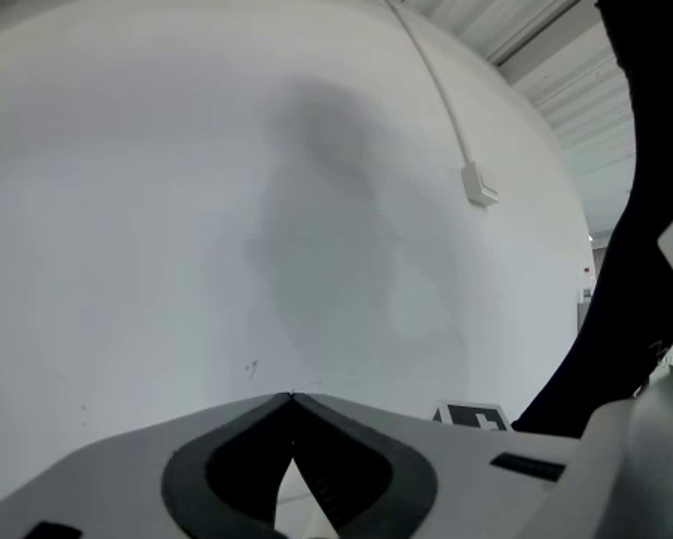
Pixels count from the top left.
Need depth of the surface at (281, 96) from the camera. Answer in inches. approx. 13.9 in
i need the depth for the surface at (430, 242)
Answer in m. approx. 0.425 m
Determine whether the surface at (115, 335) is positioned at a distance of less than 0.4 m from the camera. yep
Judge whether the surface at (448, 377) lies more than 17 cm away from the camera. yep
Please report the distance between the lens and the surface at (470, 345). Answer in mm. approx. 437 mm
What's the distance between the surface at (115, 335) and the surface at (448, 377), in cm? approx. 55.1 cm
